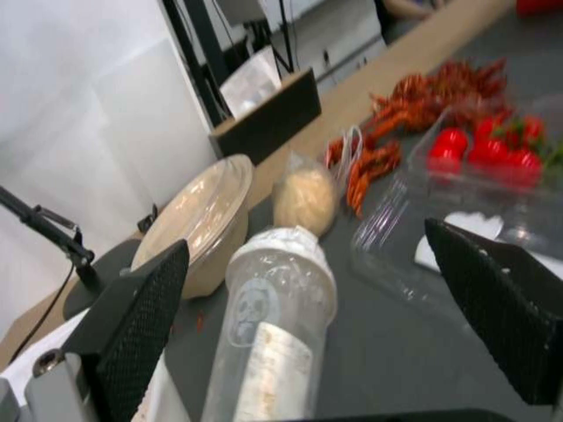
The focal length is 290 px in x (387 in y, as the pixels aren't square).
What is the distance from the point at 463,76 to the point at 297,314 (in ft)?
1.174

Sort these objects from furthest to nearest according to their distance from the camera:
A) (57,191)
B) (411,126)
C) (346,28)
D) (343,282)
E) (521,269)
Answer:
(346,28) > (57,191) > (411,126) > (343,282) > (521,269)

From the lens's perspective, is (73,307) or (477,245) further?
(73,307)

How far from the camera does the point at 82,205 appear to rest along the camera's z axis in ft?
1.778

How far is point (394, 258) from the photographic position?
0.259 metres

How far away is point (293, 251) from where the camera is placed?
0.194 meters

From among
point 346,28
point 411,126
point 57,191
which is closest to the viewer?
point 411,126

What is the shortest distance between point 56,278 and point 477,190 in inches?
27.45

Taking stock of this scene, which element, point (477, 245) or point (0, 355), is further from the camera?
point (0, 355)

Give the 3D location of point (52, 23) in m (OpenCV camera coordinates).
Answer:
(-0.376, -0.235, 0.460)

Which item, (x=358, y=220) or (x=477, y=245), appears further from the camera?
(x=358, y=220)

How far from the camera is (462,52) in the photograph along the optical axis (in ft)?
1.592

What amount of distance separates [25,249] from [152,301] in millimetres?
612

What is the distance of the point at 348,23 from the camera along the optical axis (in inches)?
109.19

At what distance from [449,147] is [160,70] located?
474mm

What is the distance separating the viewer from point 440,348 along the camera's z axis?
19.8 centimetres

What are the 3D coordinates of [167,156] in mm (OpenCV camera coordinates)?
(-224, -86, 556)

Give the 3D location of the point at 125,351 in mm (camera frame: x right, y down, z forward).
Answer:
(-41, 27, 74)

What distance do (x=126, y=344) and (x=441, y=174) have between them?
296mm

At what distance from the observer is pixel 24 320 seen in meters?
0.537

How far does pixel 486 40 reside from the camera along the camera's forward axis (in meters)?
0.473

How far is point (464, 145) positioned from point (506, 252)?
0.812 feet

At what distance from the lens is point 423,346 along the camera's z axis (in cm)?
20.4
